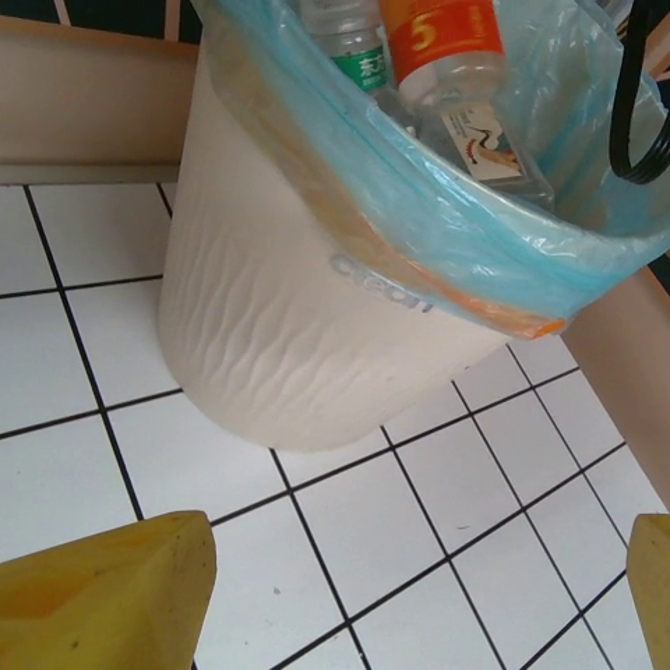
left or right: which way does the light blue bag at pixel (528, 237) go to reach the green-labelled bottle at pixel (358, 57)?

Left.

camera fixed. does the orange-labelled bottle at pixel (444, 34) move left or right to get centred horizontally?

Left.

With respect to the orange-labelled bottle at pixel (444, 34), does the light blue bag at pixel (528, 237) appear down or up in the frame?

Down.

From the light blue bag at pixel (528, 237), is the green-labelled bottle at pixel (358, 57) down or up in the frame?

Up.

